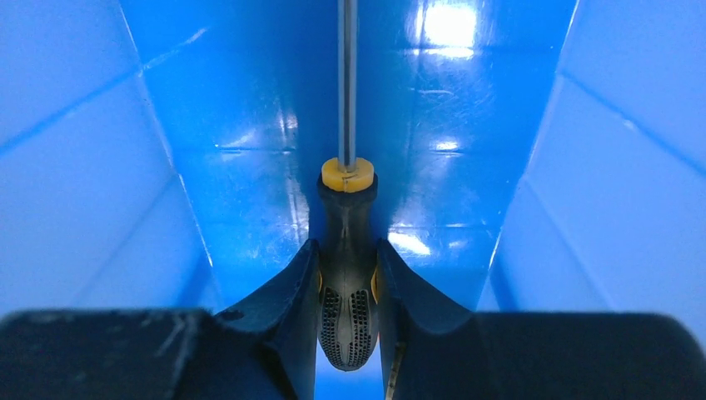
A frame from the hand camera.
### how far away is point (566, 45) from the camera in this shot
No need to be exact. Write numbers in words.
ten centimetres

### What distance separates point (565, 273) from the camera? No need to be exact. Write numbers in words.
ten centimetres

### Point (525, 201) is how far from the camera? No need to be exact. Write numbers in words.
thirteen centimetres

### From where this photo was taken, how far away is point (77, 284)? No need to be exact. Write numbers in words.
nine centimetres

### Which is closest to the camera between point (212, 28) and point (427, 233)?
point (212, 28)

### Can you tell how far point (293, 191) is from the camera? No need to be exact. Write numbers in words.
fourteen centimetres

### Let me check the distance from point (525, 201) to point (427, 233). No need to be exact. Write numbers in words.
four centimetres

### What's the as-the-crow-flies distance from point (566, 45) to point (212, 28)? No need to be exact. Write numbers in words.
ten centimetres

